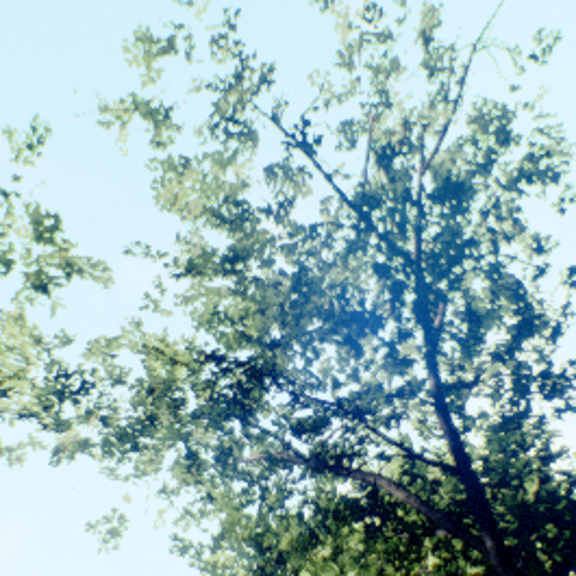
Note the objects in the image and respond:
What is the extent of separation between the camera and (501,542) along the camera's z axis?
708 inches

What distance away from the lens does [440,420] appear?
65.7 ft

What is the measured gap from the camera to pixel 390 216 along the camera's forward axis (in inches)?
820

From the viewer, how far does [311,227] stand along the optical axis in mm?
19341

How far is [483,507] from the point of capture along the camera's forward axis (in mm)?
18513

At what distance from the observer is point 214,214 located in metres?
20.5
